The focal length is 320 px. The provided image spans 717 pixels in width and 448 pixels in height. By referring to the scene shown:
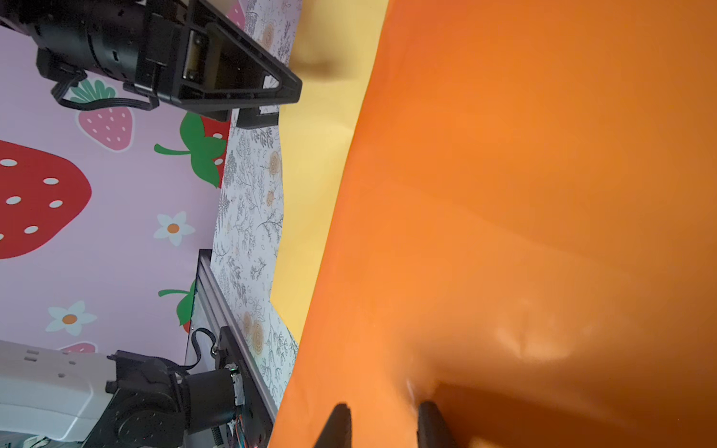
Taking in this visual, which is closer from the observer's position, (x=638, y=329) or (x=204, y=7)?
(x=638, y=329)

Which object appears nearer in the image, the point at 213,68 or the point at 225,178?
the point at 213,68

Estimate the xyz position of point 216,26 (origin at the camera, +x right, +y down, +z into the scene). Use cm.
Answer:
(-8.9, -11.7, 22.1)

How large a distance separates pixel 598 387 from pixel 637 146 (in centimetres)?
4.9

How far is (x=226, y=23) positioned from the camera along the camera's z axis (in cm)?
22.0

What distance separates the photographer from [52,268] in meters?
0.559

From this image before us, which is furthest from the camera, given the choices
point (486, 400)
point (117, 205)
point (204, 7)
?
point (117, 205)

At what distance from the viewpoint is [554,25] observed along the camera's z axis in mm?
72

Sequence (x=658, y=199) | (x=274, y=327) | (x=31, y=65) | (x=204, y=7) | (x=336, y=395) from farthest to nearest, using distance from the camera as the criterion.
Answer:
(x=31, y=65) > (x=274, y=327) > (x=204, y=7) > (x=336, y=395) > (x=658, y=199)

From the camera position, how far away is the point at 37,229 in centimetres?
53.5

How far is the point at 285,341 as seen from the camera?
353mm

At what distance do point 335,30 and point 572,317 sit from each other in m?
0.249

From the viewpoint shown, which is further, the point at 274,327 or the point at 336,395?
the point at 274,327

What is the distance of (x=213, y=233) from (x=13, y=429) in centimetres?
43.0

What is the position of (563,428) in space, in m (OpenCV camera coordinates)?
(0.048, 0.045, 0.069)

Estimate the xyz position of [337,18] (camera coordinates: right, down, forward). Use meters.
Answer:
(-0.014, -0.143, 0.253)

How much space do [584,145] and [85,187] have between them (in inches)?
26.74

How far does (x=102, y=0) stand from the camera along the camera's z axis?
227 mm

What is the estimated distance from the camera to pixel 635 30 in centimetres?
6.1

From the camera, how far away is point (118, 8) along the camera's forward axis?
0.225 metres

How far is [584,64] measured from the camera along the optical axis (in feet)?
0.222

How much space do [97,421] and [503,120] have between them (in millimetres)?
403
